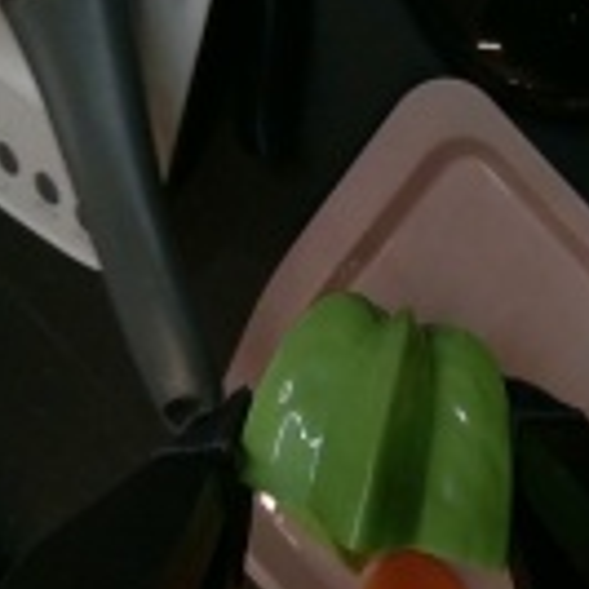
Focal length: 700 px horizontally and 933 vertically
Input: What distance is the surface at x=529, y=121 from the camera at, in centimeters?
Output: 18.0 cm
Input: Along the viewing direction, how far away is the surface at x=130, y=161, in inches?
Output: 6.2 in
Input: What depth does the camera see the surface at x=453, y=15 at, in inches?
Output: 6.9 in
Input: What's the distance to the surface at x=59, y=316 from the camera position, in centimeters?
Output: 26.4 cm
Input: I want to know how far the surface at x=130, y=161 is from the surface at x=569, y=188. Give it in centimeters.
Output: 10.8 cm
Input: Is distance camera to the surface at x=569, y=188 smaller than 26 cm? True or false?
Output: True
